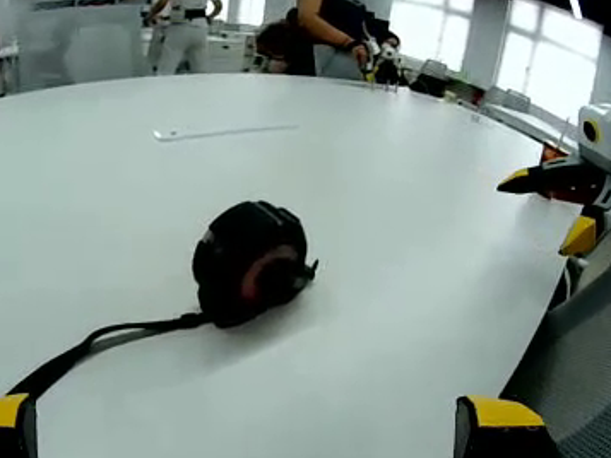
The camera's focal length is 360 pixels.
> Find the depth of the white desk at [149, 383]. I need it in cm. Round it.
21 cm or so.
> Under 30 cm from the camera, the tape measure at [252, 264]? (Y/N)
Y
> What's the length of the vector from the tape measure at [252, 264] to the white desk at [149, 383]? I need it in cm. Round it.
It's about 11 cm.
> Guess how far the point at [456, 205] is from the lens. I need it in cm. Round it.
Maybe 56 cm.
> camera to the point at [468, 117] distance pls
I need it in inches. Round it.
Somewhere near 62 in.
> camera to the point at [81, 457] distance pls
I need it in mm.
147 mm, roughly.
